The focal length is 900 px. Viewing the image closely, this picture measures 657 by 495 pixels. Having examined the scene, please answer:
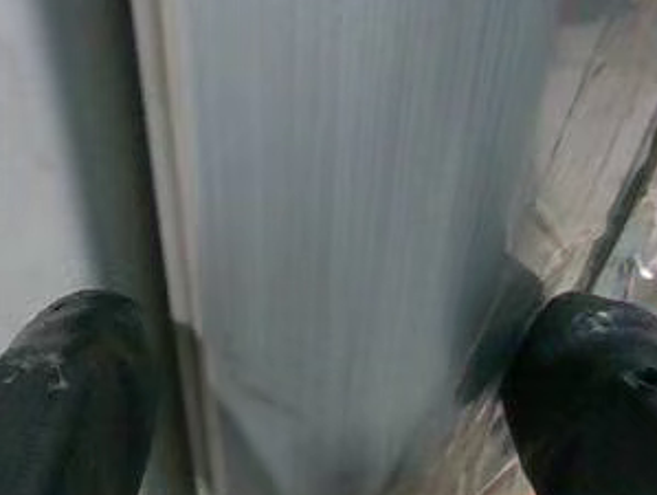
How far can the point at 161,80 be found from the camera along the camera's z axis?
7.7 centimetres

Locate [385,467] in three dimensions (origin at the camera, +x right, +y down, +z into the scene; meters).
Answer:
(0.006, 0.025, 0.098)

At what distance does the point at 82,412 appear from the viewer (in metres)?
0.071

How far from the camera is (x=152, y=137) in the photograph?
8.5cm

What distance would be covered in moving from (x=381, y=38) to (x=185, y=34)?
0.052ft

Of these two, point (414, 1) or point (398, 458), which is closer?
point (414, 1)

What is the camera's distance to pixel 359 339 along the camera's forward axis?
87 millimetres

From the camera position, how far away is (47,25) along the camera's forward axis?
0.082 meters

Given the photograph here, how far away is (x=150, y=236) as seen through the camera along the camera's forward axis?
9.7cm

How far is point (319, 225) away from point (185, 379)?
0.030 m

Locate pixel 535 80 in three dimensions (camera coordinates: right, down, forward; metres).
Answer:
(0.019, -0.015, 0.083)

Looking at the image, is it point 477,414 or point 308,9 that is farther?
point 477,414

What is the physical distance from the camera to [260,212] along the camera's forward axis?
7.9 centimetres

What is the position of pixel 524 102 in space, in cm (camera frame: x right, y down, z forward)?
(1.7, -1.3, 8.2)

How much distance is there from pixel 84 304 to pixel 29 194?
0.020 metres

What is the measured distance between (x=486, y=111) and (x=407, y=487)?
4.7 centimetres

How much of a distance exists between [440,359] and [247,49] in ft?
0.129

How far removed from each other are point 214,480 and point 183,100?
51 mm

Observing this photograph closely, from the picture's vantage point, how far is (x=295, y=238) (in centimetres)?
8.0

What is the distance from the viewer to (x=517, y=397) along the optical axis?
0.095 meters

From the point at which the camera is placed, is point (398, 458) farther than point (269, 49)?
Yes
